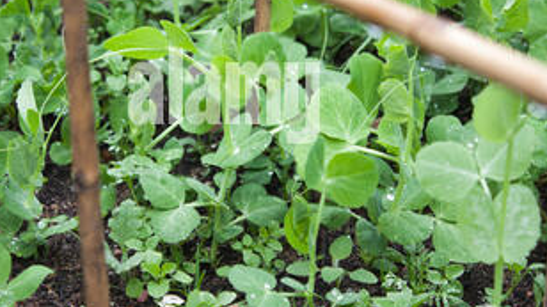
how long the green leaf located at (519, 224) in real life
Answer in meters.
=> 0.056
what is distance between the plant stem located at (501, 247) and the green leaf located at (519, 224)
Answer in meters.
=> 0.021
